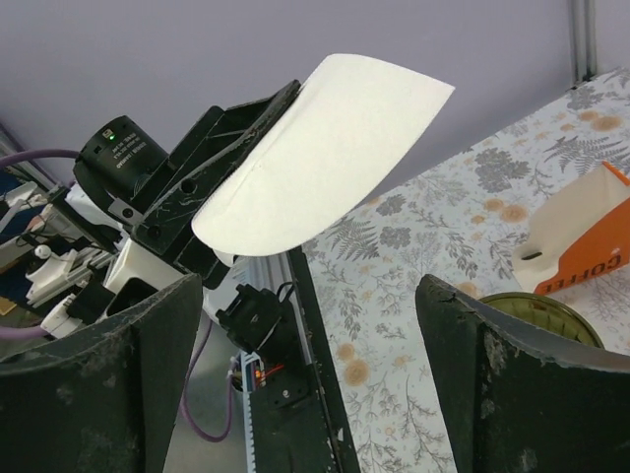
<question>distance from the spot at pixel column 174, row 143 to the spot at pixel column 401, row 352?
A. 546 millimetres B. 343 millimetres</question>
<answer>A.</answer>
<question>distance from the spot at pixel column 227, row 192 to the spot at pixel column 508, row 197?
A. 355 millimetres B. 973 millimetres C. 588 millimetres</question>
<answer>C.</answer>
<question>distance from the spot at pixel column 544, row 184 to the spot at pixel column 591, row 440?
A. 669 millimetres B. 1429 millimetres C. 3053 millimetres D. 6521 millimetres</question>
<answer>A.</answer>
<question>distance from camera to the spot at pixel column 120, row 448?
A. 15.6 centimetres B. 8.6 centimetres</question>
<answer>B.</answer>
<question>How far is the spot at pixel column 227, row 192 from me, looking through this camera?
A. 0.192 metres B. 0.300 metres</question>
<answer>A.</answer>
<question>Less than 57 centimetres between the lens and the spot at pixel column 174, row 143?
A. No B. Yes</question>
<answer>A.</answer>
